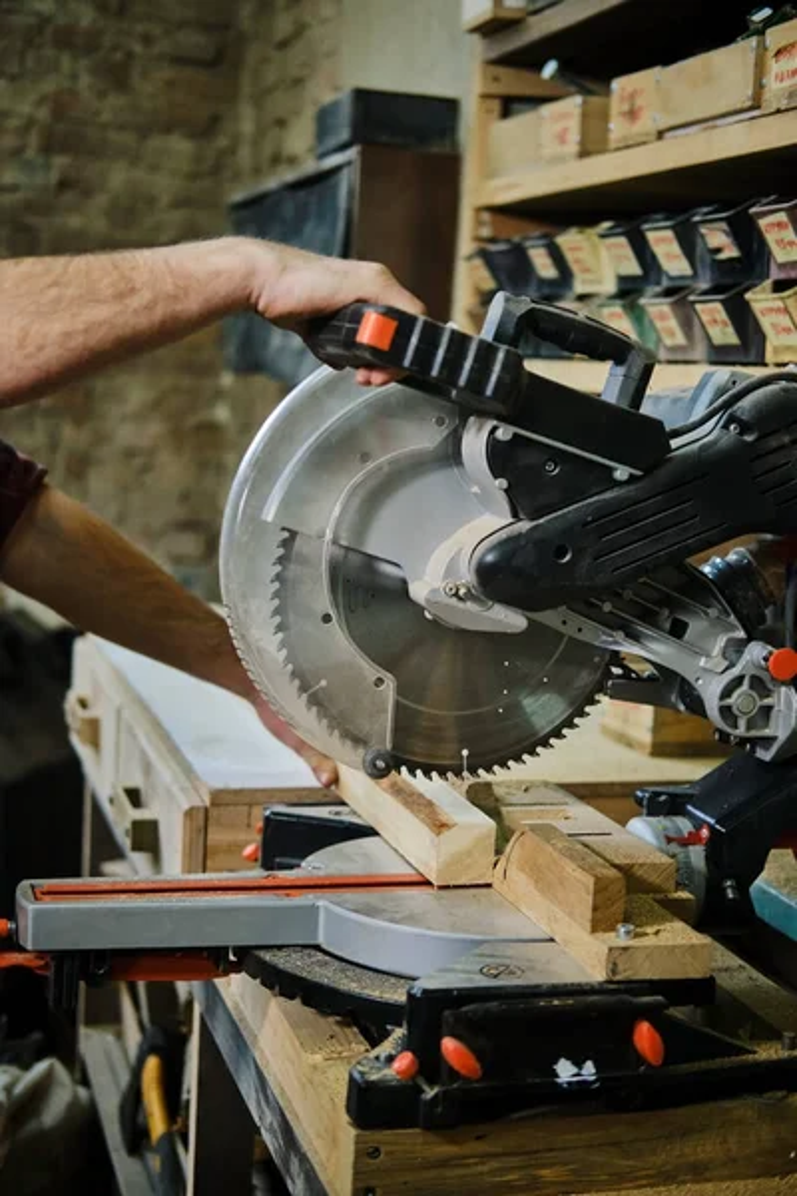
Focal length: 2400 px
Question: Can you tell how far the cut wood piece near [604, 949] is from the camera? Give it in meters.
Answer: It's roughly 1.655 m from the lens.

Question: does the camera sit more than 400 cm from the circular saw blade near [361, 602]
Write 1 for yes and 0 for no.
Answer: 0

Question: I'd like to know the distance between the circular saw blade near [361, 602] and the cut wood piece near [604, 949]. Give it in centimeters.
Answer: It comes to 31.7 cm.

